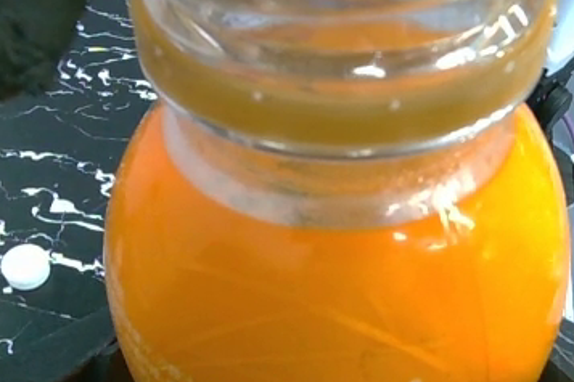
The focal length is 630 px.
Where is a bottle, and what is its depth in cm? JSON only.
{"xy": [338, 227], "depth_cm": 6.6}
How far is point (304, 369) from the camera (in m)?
0.070
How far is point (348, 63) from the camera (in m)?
0.056
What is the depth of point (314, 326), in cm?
6.8
